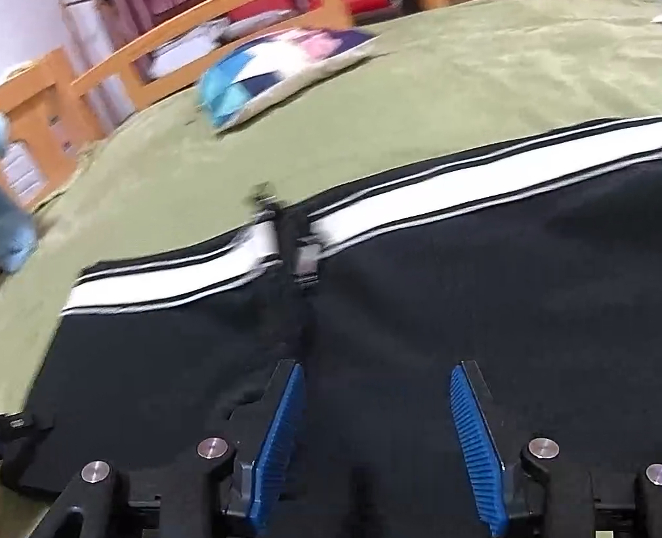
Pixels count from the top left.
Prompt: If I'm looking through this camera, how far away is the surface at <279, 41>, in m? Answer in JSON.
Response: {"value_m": 0.690}

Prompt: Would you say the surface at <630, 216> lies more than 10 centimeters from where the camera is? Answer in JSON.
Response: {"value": true}

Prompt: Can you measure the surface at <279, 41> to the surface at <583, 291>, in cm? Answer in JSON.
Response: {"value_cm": 71.8}

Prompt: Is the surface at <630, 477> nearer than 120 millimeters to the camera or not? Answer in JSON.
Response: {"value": true}

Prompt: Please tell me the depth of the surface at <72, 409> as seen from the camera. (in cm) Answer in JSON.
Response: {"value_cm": 26.7}

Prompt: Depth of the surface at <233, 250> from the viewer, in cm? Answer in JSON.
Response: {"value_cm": 31.5}

